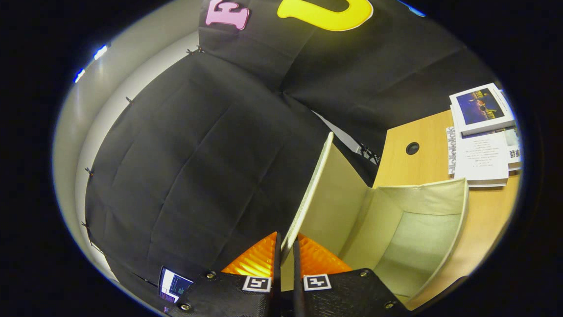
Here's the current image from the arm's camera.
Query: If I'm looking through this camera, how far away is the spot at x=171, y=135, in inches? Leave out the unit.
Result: 27.3
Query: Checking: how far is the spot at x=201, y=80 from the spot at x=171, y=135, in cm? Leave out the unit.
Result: 42.2
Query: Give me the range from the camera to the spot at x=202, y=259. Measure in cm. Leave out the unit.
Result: 59.8
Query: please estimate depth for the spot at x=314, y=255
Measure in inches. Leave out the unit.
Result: 3.5
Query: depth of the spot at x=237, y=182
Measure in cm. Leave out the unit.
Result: 73.5
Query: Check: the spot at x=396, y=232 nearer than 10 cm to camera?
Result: no
